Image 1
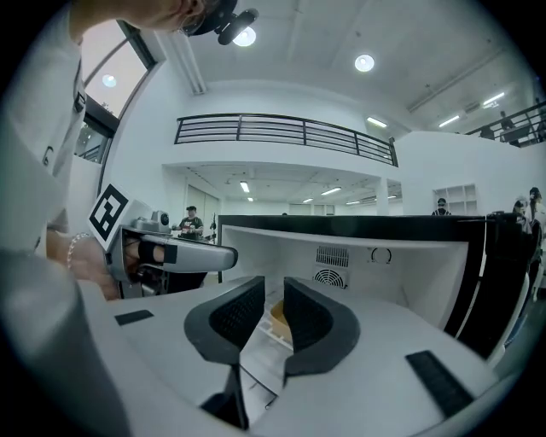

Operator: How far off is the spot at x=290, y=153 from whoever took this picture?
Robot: About 8.5 feet
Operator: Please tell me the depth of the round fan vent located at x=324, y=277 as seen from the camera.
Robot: About 1.0 feet
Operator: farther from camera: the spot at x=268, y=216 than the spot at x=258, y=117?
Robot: Nope
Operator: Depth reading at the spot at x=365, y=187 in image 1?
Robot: About 13.1 feet
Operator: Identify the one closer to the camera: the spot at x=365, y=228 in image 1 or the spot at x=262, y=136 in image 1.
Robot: The spot at x=365, y=228 in image 1
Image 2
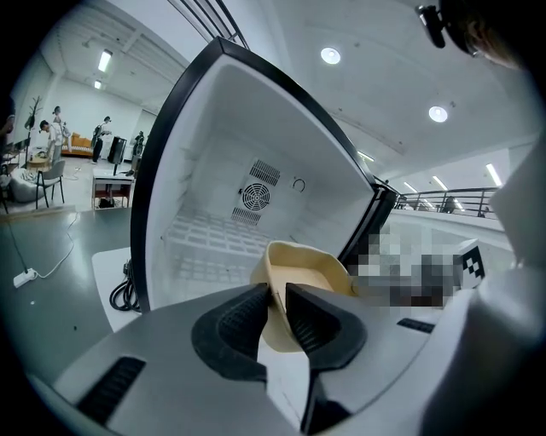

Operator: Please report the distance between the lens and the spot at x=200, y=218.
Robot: About 0.9 feet
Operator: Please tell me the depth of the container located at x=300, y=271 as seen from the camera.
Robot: About 0.6 feet
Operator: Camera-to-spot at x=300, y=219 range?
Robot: About 1.4 feet
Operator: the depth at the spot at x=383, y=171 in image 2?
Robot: About 15.2 feet
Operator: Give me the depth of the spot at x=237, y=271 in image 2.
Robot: About 1.3 feet
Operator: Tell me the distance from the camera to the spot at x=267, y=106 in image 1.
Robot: About 9.0 feet
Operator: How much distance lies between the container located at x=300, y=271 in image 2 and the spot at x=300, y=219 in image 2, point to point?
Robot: About 0.9 feet
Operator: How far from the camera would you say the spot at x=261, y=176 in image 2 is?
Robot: About 1.2 feet
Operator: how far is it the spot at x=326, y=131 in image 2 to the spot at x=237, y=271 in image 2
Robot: About 1.4 feet
